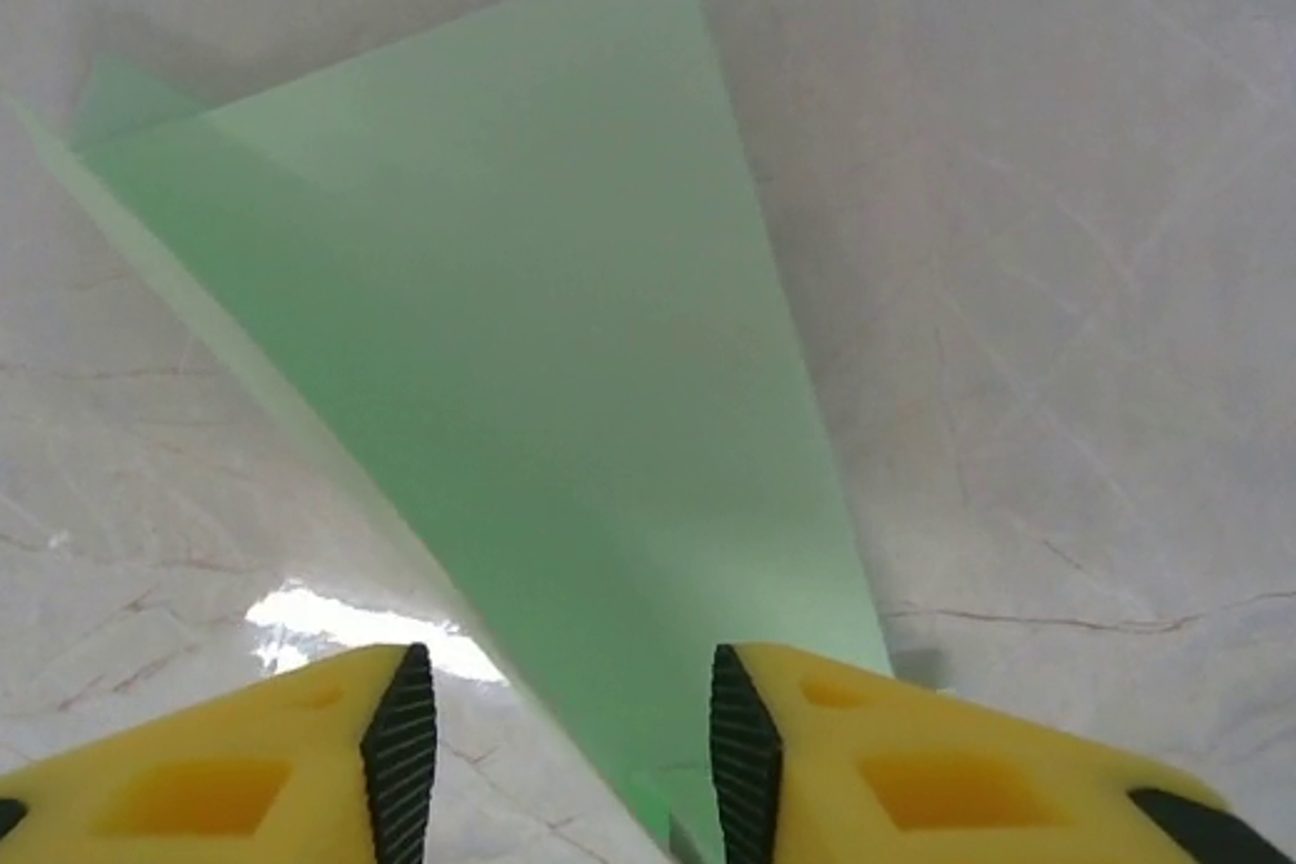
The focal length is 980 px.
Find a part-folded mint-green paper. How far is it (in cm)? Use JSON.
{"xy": [473, 250], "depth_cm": 11.8}
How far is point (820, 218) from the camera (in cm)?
11.8
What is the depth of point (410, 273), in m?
0.12
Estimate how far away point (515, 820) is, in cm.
13.4
